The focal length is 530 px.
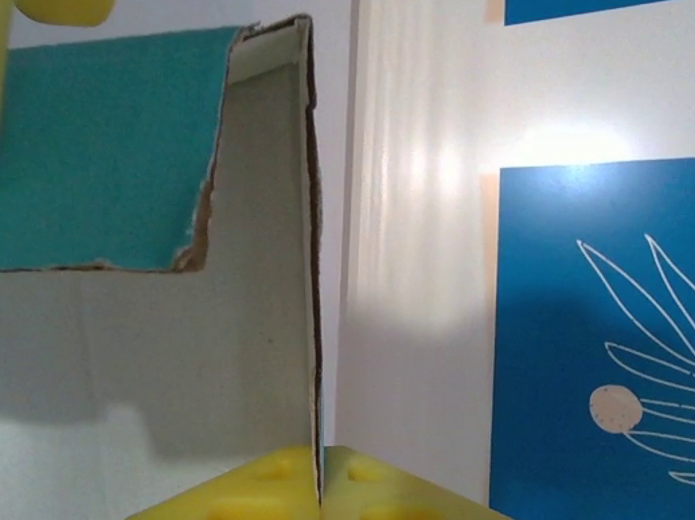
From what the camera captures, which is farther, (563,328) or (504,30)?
(504,30)

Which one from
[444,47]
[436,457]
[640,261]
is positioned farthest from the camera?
[444,47]

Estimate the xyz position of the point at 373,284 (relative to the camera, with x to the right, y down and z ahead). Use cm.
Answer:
(2.2, 2.2, 47.9)

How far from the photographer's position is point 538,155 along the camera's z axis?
0.45m

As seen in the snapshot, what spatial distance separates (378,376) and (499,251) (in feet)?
0.49

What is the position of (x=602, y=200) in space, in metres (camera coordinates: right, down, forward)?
(0.198, -0.046, 0.425)

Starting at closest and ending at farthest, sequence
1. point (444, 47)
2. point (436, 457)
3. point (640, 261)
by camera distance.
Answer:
point (640, 261) → point (436, 457) → point (444, 47)

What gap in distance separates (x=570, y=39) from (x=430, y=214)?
17.9cm

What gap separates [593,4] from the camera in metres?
0.45

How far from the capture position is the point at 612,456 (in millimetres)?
401

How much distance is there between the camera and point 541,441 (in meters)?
0.42

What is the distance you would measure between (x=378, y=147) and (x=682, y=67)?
0.24 meters

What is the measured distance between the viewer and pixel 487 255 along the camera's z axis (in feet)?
1.47

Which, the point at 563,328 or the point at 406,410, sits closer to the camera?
the point at 563,328

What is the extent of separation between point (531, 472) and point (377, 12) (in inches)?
16.81

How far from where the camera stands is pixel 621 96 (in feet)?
1.41

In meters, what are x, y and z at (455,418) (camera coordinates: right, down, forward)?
(0.089, 0.133, 0.442)

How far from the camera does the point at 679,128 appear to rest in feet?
1.35

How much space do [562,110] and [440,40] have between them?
0.411 feet

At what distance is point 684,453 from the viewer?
0.39m

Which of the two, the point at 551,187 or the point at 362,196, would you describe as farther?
the point at 362,196

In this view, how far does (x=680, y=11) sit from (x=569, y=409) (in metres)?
0.32

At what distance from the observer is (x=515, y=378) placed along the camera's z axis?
0.43 m
